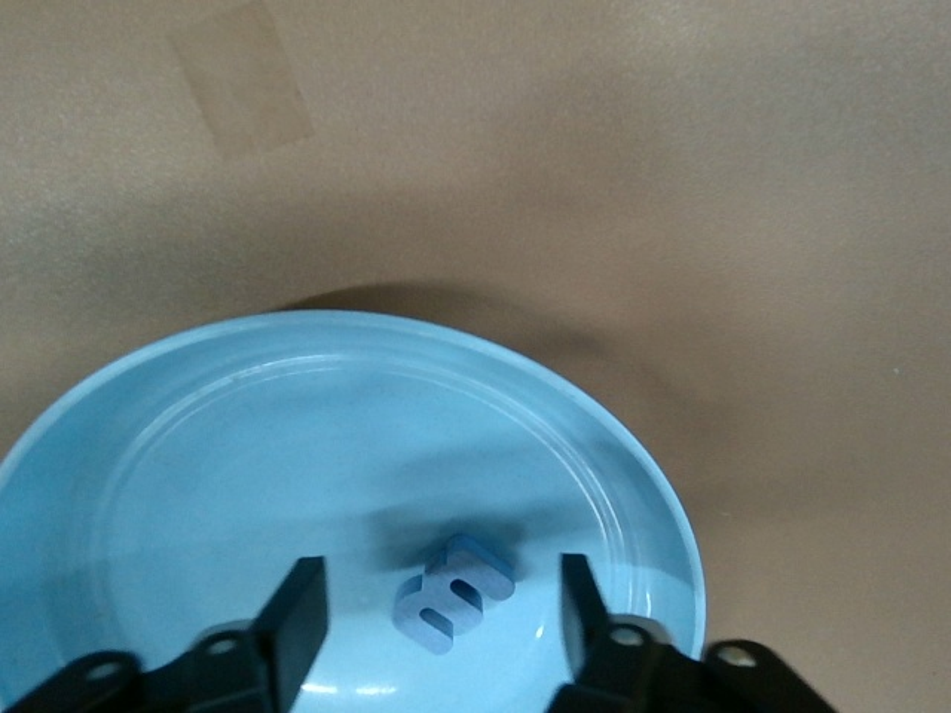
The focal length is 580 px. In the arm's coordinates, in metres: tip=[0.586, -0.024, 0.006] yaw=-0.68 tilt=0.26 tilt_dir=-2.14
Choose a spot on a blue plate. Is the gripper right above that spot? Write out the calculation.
Blue plate: at (253, 444)
Where the gripper would land: (444, 575)
Gap right in the picture ≈ -0.050 m
Gap up in the picture ≈ 0.040 m
Picture right, in the arm's axes = (cos(yaw), sin(yaw)) = (cos(-0.68), sin(-0.68)) = (0.778, -0.629)
Picture up, in the arm's axes = (-sin(yaw), cos(yaw)) = (0.629, 0.778)
Move = gap right × picture right + gap up × picture up = -0.050 × (0.778, -0.629) + 0.040 × (0.629, 0.778) = (-0.014, 0.063) m
Goal = tip + move = (0.586, -0.024) + (-0.014, 0.063) = (0.572, 0.039) m
Distance to move = √((-0.014)² + 0.063²) = 0.065 m
Lined up (within 0.02 m)? 0.065 ≥ 0.02, so no
